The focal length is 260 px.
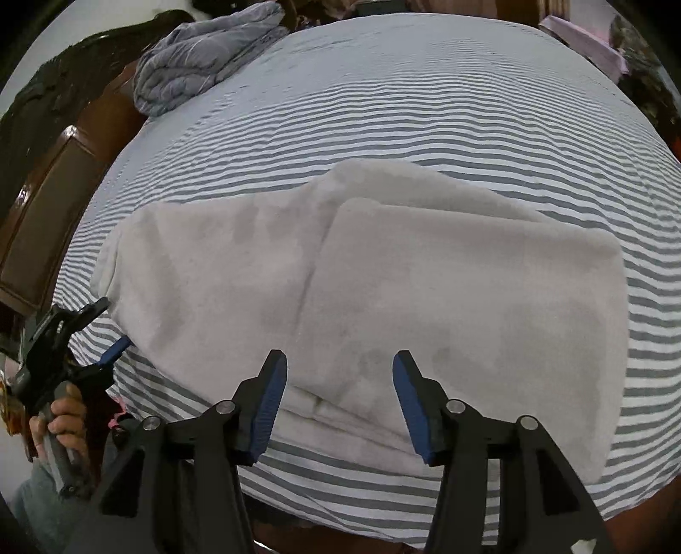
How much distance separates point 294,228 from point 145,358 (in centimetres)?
24.0

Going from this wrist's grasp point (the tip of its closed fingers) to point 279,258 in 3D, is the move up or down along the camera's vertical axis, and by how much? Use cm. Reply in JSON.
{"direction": "up", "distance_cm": 6.4}

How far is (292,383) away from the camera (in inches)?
7.30

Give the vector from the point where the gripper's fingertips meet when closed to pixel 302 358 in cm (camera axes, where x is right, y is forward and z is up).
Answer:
(-2.9, 6.1, -1.5)

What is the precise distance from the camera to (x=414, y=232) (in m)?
0.20

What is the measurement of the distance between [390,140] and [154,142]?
731 millimetres

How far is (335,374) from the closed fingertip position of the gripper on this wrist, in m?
0.06

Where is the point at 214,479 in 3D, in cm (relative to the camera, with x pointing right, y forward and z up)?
(-3.1, 4.7, -4.7)

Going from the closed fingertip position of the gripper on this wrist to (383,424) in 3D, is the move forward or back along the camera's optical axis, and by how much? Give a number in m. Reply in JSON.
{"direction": "forward", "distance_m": 0.031}

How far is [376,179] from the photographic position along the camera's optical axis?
0.21 metres

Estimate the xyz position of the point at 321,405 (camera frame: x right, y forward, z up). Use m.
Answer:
(-0.013, 0.175, -0.082)

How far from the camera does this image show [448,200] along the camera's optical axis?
0.650 feet

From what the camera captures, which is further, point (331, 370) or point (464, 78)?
point (464, 78)

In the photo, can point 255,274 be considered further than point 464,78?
No

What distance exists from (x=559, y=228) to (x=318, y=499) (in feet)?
0.98

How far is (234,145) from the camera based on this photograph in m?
0.34

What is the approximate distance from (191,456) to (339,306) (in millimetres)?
150

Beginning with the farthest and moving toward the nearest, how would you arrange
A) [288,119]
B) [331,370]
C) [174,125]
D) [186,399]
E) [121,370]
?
1. [174,125]
2. [288,119]
3. [121,370]
4. [186,399]
5. [331,370]

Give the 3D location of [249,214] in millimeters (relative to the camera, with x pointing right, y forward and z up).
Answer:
(-96, 261, 80)

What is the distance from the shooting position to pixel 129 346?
9.91 inches

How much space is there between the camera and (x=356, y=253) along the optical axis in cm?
21.1

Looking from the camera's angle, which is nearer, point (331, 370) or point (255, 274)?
point (331, 370)

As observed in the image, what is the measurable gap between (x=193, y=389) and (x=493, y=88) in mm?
548

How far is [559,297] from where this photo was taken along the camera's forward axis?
150mm

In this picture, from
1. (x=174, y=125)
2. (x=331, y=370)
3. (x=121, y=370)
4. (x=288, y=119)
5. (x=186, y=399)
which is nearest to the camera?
(x=331, y=370)

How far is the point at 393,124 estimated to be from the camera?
26.5cm

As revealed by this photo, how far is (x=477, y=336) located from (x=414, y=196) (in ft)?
0.41
